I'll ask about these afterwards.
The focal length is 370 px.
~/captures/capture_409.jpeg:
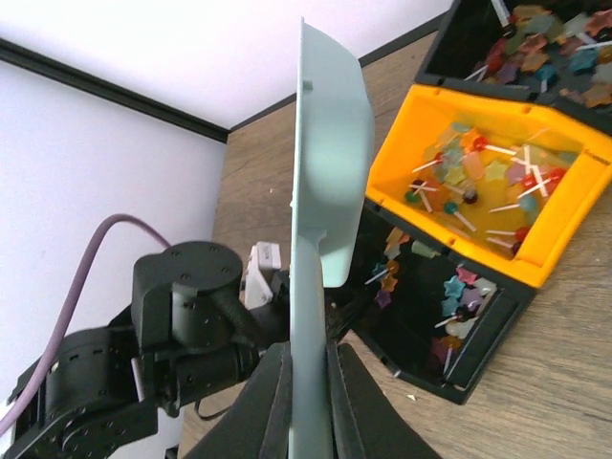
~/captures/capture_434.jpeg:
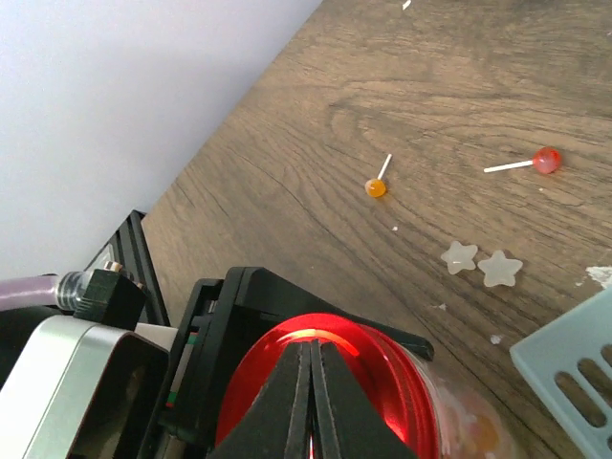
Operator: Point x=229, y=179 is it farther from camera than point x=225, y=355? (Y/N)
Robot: Y
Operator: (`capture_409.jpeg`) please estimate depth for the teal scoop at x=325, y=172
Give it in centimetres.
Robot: 11.0
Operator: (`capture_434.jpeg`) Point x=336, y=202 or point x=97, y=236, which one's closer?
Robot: point x=336, y=202
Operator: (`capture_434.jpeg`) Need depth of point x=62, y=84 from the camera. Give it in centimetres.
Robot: 49.1
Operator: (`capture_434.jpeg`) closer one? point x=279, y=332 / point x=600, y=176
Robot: point x=279, y=332
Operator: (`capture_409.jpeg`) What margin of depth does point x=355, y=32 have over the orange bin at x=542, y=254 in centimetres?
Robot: 24.3
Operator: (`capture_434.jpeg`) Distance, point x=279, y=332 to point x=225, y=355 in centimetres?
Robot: 4.0
